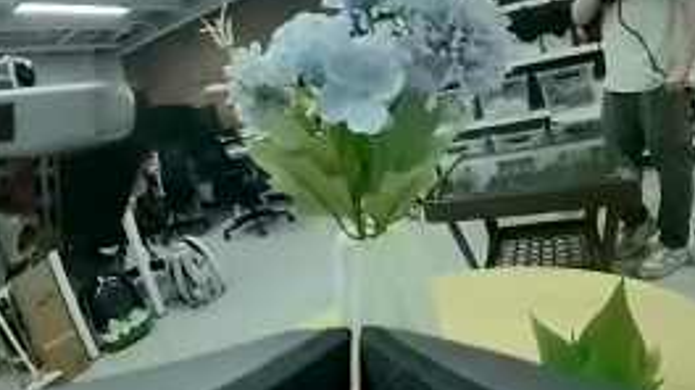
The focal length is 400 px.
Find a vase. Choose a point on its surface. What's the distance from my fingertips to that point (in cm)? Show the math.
Where the fingertips would meet: at (339, 326), depth: about 10.7 cm
Vase: at (383, 278), depth: about 23.4 cm
Forward = object depth - fingertip depth = 23.4 - 10.7 = 12.7 cm
Right of the fingertips: about 1.9 cm
Down from the fingertips: about 3.1 cm
Distance = sqrt(forward^2 + right^2 + down^2) = sqrt(12.7^2 + 1.9^2 + 3.1^2) = 13.2 cm
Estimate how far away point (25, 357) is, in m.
1.416
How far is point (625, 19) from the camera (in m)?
1.373
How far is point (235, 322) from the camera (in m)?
2.039
